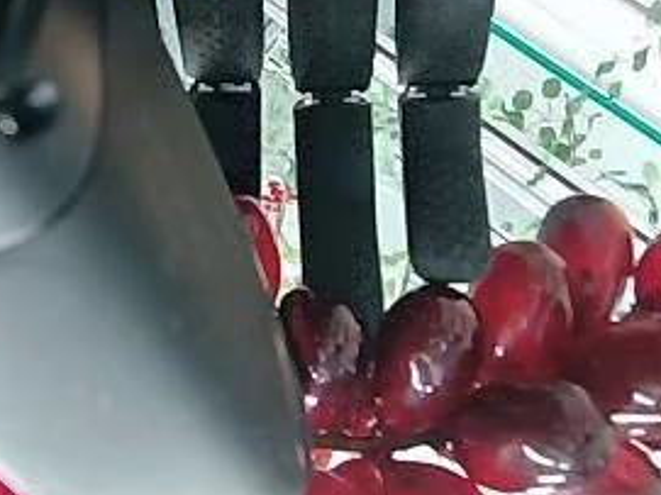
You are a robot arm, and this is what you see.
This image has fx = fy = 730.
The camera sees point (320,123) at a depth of 15 cm.
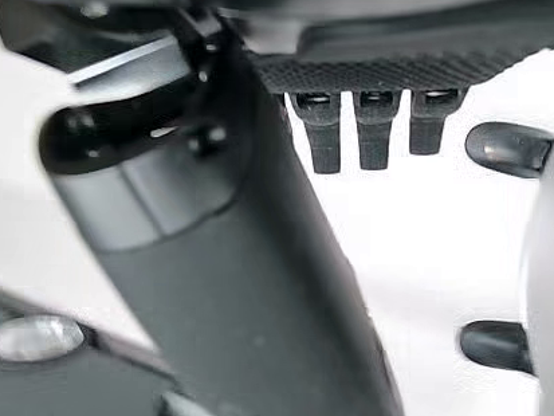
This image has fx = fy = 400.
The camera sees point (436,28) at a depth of 5 cm.
